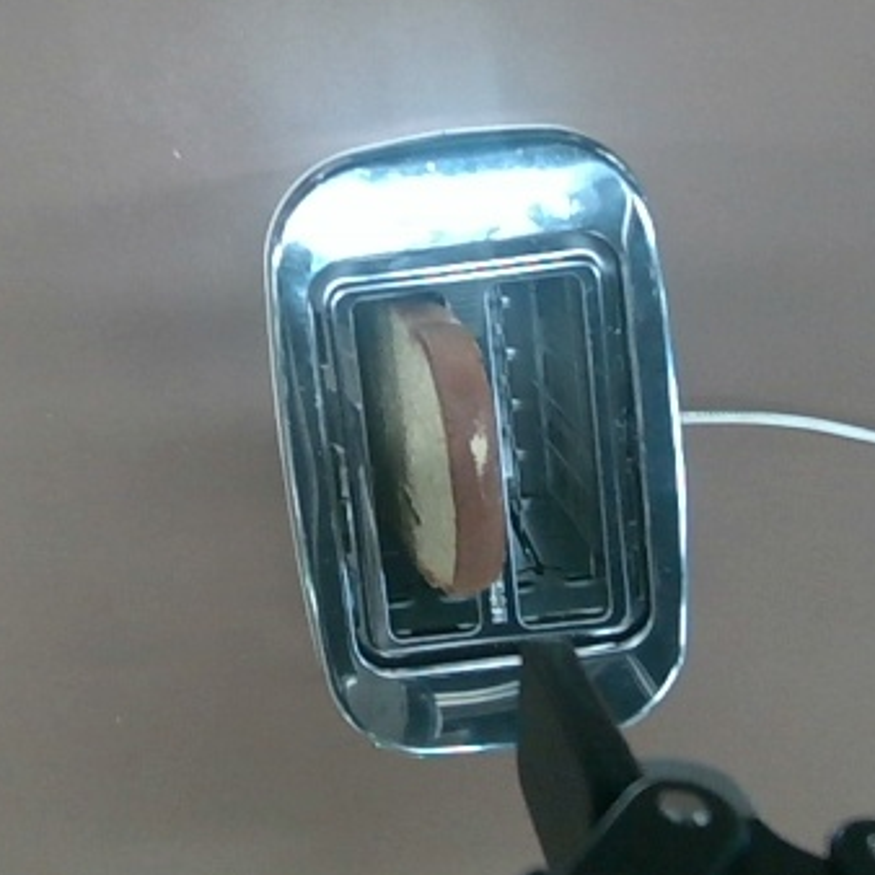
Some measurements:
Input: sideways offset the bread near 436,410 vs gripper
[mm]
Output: Right: 59 millimeters.
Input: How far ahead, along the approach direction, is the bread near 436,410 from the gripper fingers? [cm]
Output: 18 centimeters.
